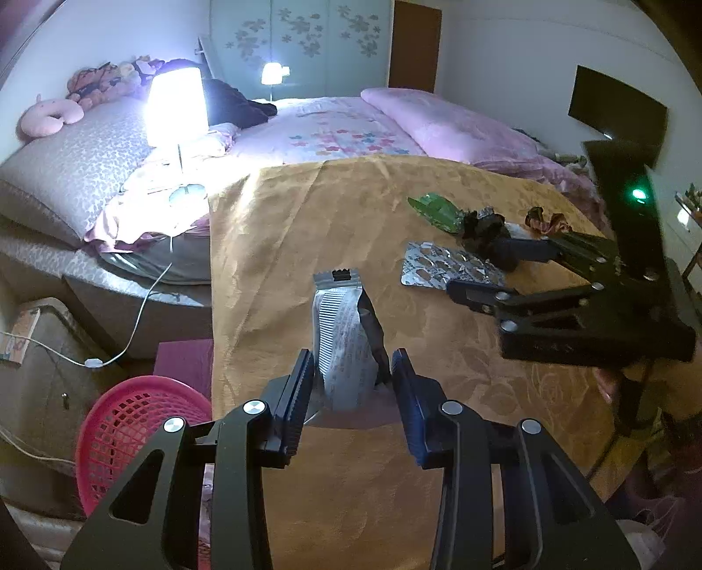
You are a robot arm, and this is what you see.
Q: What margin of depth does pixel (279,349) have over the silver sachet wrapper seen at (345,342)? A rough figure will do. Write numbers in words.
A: six centimetres
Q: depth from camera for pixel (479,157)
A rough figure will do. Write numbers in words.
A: sixty-one centimetres
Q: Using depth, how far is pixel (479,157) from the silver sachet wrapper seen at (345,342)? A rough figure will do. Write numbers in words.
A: seventy-two centimetres
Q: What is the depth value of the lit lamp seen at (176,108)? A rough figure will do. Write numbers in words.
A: forty-one centimetres
